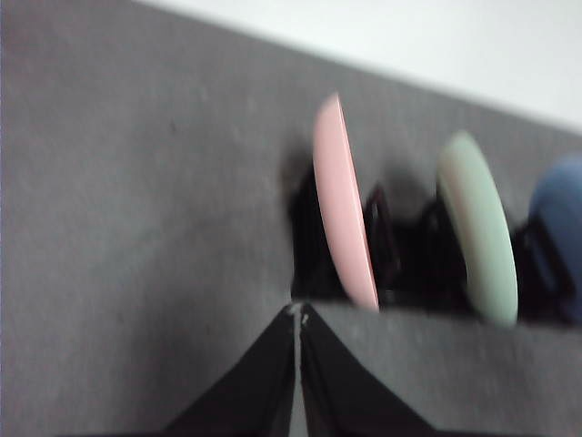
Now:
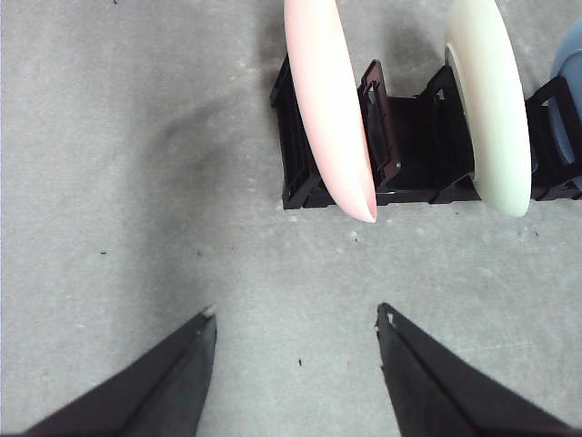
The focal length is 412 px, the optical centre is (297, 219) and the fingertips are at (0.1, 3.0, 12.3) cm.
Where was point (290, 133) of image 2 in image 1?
[304, 237]
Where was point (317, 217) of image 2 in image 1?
[322, 308]
